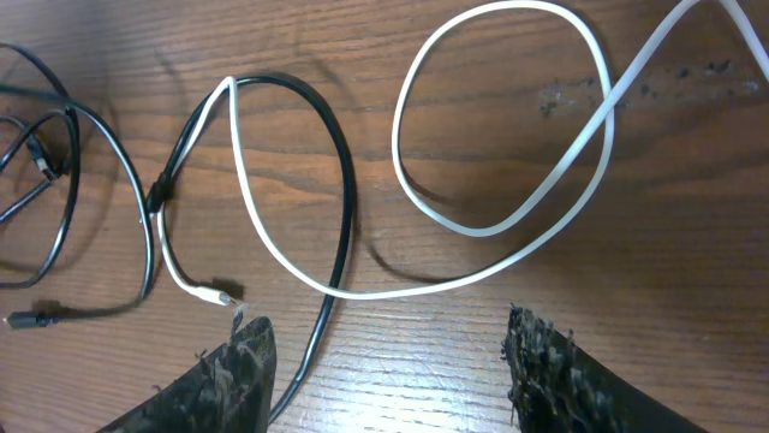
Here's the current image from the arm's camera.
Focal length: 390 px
The lateral shift required before the jaws line up with the black plug at 22,319 is 23.1 cm to the left.
Measured along the approach axis, the fingertips are short of the black plug at 22,319 by 12.4 cm.
